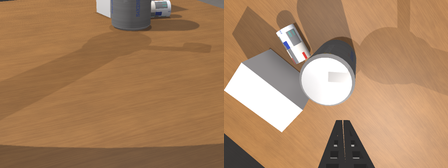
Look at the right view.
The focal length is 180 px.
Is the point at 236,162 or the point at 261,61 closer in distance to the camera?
the point at 261,61

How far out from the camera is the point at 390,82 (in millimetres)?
331

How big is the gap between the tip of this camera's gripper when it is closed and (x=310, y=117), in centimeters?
26.6

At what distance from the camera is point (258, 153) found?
45.0 centimetres

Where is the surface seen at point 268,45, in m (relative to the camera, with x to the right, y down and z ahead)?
(-0.128, -0.073, 0.331)

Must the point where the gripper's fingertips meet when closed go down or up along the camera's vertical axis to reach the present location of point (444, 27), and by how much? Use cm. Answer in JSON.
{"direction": "up", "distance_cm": 12.0}

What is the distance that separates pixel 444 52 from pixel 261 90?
0.306 m

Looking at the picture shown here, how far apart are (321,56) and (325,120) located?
205 millimetres

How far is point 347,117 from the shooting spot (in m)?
0.374

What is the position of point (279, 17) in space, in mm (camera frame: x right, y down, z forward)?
(-100, -118, 308)

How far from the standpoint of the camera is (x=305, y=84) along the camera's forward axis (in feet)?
0.756

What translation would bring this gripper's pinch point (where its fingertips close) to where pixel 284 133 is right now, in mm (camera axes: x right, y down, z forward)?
(-126, 87, 281)

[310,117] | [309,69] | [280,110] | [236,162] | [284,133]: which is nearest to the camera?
[309,69]

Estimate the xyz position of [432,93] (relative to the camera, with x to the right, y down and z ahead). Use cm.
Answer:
(18.1, 1.8, 33.0)

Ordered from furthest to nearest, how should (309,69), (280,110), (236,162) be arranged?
1. (236,162)
2. (280,110)
3. (309,69)

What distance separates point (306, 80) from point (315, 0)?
0.147m

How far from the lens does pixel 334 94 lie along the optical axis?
232 millimetres

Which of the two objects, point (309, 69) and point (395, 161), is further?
point (395, 161)

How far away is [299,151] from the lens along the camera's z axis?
43.0cm

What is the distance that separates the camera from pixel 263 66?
280 mm

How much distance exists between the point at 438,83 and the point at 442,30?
0.093 m

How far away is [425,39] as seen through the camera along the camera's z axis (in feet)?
0.964

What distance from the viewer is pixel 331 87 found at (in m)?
0.228

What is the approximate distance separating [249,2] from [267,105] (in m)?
0.183

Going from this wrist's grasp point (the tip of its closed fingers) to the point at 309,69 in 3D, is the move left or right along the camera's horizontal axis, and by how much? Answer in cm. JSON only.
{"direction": "left", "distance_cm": 3.8}

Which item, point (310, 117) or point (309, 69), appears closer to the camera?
point (309, 69)

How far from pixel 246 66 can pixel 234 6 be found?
0.136 metres
